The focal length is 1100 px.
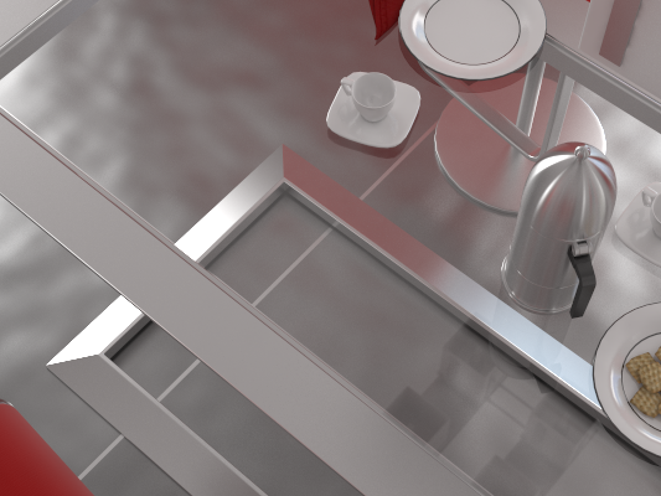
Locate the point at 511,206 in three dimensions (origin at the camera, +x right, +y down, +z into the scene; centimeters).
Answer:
(24, -6, 149)

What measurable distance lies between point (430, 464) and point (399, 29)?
66cm

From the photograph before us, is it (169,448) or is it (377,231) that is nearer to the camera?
(377,231)

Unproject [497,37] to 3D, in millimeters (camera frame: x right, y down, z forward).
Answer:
(246, -307, 1639)

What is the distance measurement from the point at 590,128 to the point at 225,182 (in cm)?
52

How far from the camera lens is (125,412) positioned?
2.40 meters

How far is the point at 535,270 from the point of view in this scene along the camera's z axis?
133cm

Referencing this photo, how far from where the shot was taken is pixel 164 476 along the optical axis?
2.35 metres

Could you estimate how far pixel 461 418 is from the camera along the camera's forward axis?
1339 mm

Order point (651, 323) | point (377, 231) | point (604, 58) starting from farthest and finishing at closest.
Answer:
point (377, 231) > point (651, 323) > point (604, 58)

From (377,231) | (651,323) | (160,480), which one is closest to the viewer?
(651,323)

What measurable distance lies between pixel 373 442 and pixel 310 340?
0.16 meters

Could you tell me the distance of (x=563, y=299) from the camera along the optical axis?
138 centimetres

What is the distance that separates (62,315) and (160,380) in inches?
11.5

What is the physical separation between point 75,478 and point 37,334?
948 mm

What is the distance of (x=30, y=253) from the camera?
8.67 ft

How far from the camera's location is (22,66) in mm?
1637

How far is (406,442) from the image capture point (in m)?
1.33

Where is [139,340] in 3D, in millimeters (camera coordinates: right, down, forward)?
(-439, 213, 2515)

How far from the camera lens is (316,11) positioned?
5.50ft

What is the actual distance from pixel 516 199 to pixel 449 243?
0.12 metres

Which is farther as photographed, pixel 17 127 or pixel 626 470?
pixel 17 127

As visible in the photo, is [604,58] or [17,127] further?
[17,127]
